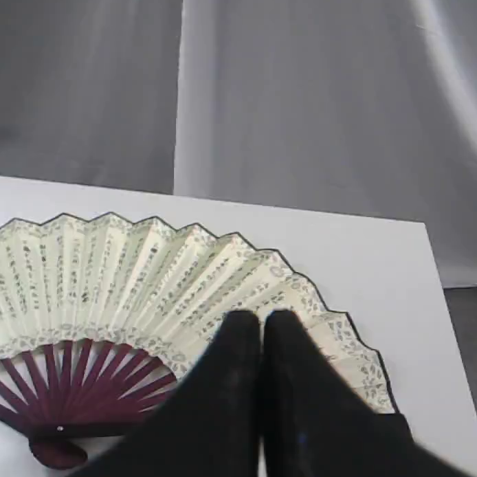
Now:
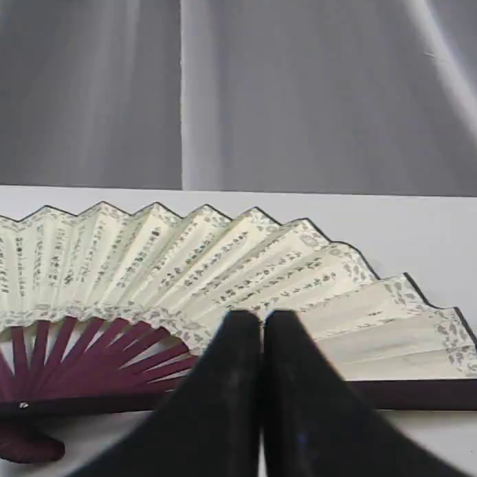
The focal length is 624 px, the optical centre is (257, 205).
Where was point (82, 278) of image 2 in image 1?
[96, 299]
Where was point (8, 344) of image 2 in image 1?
[42, 359]
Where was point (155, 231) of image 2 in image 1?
[154, 248]
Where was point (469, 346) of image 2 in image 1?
[381, 384]
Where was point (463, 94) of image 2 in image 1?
[446, 65]
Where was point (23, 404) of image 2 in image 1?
[60, 427]
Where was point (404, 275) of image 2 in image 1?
[345, 314]
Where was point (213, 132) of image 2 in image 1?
[208, 79]
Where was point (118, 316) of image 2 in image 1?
[124, 341]
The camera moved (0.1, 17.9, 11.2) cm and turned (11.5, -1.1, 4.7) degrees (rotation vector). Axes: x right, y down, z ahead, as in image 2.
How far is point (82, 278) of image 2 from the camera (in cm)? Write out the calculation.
Same point in image 1: (96, 299)
Lens distortion: small
Corrected for the turn = (96, 299) rotated by (-11.5, 1.1, -4.7) degrees = (114, 445)
Disparity in y = 445 − 278 = 167 px
Pixels from centre = 445 − 205 = 240 px
Depth = (focal length × move down − pixels from centre × move ahead) ÷ disparity = (624 × 17.9 − 240 × 11.2) ÷ 167 = (11169.6 − 2688) ÷ 167 = 8481.6 ÷ 167 = 50.8 cm
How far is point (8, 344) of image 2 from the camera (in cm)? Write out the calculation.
Same point in image 1: (42, 359)
Lens distortion: small
Corrected for the turn = (42, 359) rotated by (-11.5, 1.1, -4.7) degrees = (59, 518)
Disparity in y = 518 − 344 = 174 px
Pixels from centre = 518 − 205 = 313 px
Depth = (focal length × move down − pixels from centre × move ahead) ÷ disparity = (624 × 17.9 − 313 × 11.2) ÷ 174 = (11169.6 − 3505.6) ÷ 174 = 7664 ÷ 174 = 44.0 cm
